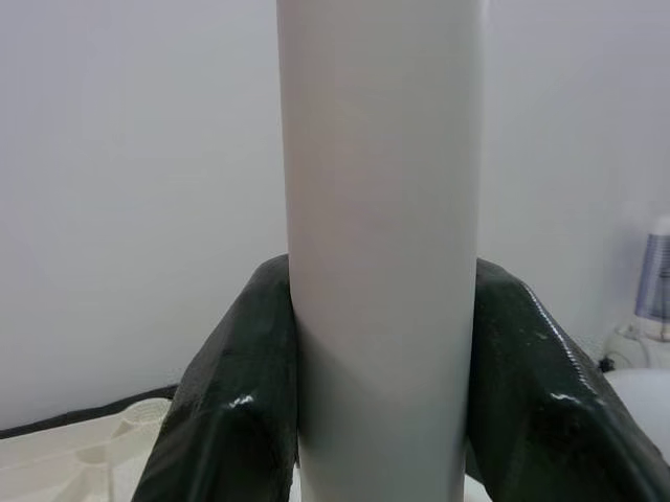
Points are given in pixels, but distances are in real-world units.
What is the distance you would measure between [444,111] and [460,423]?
51mm

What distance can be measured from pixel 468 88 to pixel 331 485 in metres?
0.070

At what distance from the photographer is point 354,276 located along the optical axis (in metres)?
0.064

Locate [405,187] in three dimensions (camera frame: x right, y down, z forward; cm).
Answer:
(1.0, -0.9, 6.2)

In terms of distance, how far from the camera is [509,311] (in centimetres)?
6.5

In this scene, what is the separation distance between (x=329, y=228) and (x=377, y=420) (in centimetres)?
3.2

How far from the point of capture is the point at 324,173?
63 millimetres

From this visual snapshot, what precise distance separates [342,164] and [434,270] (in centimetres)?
2.1

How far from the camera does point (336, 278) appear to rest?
0.065 m

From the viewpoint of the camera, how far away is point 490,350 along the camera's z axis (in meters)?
0.064

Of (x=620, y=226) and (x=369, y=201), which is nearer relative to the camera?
(x=369, y=201)

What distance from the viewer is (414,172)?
6.2 centimetres

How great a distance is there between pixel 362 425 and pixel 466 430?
0.020 meters

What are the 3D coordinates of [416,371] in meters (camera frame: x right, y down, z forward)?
(0.012, 0.019, 0.066)

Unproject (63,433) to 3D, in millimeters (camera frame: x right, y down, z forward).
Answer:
(-294, 197, 449)

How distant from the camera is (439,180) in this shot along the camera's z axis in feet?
0.206

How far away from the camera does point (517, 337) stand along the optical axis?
0.060 meters

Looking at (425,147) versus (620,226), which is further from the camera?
(620,226)

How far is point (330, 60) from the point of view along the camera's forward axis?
6.0cm

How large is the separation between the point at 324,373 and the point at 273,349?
0.041 feet
